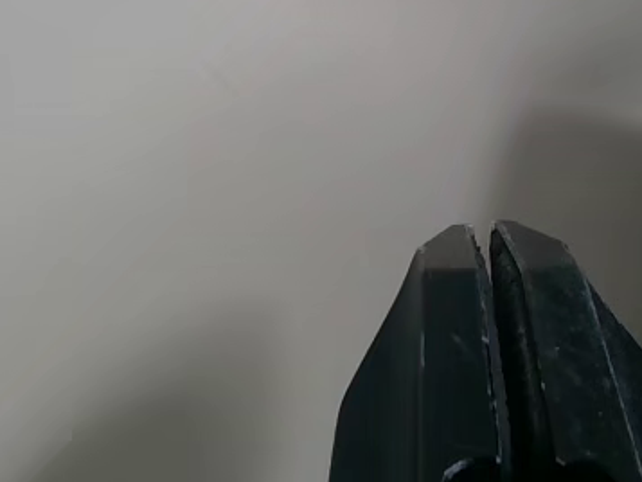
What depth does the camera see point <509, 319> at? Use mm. ~72 millimeters
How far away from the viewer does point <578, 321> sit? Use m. ~0.069 meters
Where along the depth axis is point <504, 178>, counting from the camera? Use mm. ~165 millimeters
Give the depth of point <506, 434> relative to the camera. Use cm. ~6.1 centimeters
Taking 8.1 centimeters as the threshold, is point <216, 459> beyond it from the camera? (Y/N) Y
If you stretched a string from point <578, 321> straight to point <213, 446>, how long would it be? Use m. ~0.076 meters
